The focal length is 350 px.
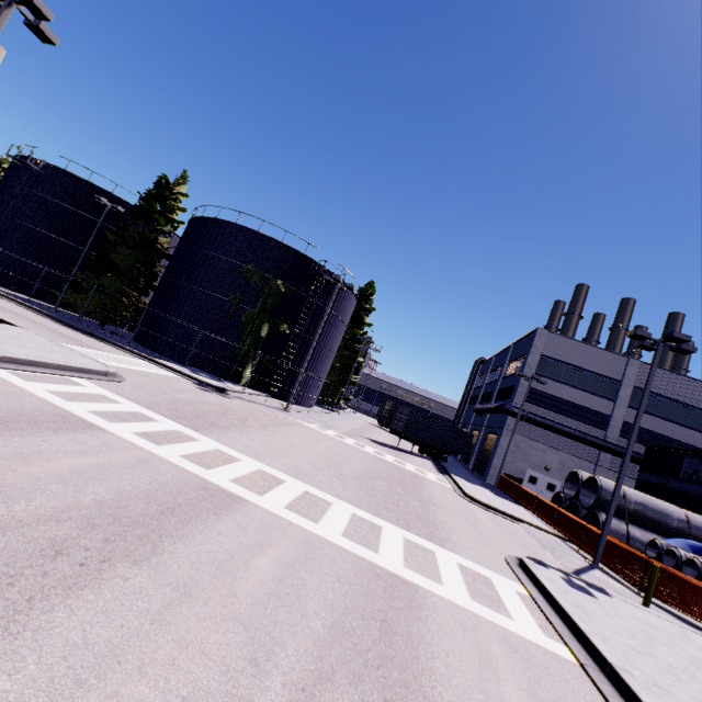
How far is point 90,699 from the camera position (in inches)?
104

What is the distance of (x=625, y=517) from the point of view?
722 inches

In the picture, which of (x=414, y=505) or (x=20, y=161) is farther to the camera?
(x=20, y=161)

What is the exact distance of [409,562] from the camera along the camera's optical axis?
753 centimetres

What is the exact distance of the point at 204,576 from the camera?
14.7ft

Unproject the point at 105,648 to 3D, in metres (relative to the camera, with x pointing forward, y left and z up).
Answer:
(3.06, 2.13, -2.59)

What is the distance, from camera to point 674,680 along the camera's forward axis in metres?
6.31

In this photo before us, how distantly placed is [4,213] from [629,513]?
5298 cm

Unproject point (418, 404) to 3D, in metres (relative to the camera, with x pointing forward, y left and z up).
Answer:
(79.19, -15.22, -12.00)

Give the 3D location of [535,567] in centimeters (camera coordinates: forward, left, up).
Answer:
(991, -522, -611)

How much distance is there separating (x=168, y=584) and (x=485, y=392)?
46.5 m

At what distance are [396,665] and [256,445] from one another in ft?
28.6

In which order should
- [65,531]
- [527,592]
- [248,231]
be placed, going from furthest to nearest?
[248,231] → [527,592] → [65,531]

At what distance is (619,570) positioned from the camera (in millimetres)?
13766

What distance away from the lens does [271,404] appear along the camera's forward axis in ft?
79.6

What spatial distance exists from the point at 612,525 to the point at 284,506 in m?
18.9

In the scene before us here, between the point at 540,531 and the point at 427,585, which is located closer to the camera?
the point at 427,585

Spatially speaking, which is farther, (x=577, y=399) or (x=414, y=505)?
(x=577, y=399)

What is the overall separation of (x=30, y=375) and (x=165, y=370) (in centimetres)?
1195

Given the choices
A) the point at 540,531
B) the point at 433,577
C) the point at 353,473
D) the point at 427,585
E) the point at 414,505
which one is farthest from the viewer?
the point at 540,531

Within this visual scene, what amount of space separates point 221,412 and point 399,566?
10.7 metres

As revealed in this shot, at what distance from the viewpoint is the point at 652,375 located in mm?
15125

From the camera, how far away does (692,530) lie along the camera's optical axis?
60.0ft
